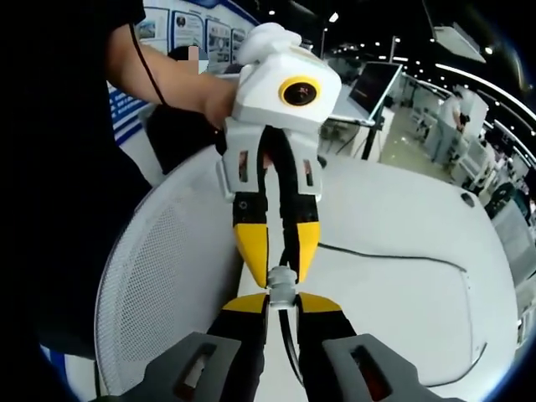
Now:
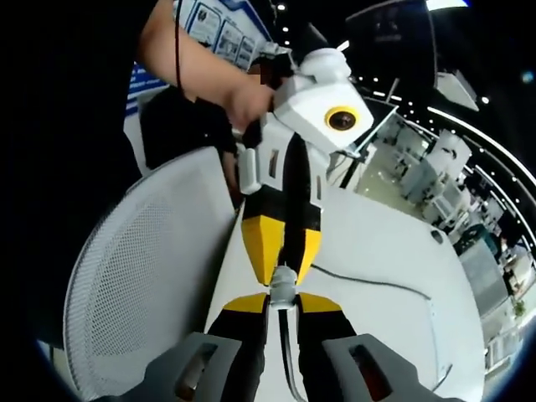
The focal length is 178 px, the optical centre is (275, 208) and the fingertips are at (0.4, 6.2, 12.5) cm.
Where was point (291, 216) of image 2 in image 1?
[286, 211]
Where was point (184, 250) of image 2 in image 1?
[206, 249]
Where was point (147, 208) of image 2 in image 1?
[162, 217]
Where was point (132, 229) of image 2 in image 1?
[149, 240]
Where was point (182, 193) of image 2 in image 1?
[193, 196]
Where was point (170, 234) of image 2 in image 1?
[188, 237]
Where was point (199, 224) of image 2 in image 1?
[217, 220]
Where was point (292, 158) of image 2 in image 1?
[270, 151]
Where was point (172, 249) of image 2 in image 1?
[193, 250]
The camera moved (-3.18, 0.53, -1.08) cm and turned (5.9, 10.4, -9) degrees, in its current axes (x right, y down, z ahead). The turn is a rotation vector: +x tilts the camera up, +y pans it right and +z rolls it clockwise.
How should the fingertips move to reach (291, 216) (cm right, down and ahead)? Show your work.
In image 1: (286, 211)
Lens distortion: small
Without the rotation = (286, 211) rotated by (-5.9, -10.4, 9) degrees = (252, 229)
Disparity in x = 252 - 291 = -39 px
Pixels from centre = 252 - 275 = -23 px
Depth = (focal length × move right - pixels from centre × move ahead) / disparity = (178 × (-3.18) - (-23) × (-1.08)) / (-39) = (-566.04 - 24.84) / (-39) = -590.88 / (-39) = 15.2 cm
Right of the camera = (x - centre x) × depth / focal length = (291 - 275) × 15.2 / 178 = 1.4 cm
Down from the camera = (y - centre y) × depth / focal length = (216 - 208) × 15.2 / 178 = 0.7 cm
From the fingertips = (right, down, depth) - fingertips = (1.4, 0.7, 15.2) - (0.4, 6.2, 12.5) = (1.0, -5.5, 2.7) cm
Would the fingertips close on that exact spot? no
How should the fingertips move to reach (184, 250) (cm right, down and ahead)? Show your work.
In image 1: (206, 249)
Lens distortion: too large to triangulate
Estimated depth ≈ 26.4 cm
Right of the camera ≈ -15.3 cm
Down from the camera ≈ 7.1 cm
From the fingertips = (right, down, depth) - fingertips = (-15.3, 7.1, 26.4) - (0.4, 6.2, 12.5) = (-15.7, 0.9, 13.9) cm
Would the fingertips close on that exact spot? no
